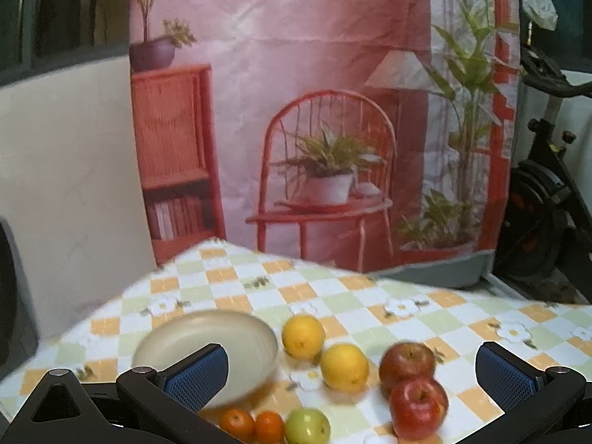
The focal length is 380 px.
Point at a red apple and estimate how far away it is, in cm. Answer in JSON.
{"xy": [419, 403], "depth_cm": 35.0}
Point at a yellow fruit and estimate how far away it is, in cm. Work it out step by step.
Location: (344, 366)
Edges: (344, 343), (344, 392)
Size in pixels = 392 - 343 = 49 px
Real size: about 5.7 cm
Depth = focal length * real size / size in pixels = 380 * 5.7 / 49 = 44.2 cm
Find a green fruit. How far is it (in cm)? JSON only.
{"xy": [308, 426], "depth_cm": 33.7}
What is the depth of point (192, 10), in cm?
74.9
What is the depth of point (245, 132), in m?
0.945
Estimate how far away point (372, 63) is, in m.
0.997
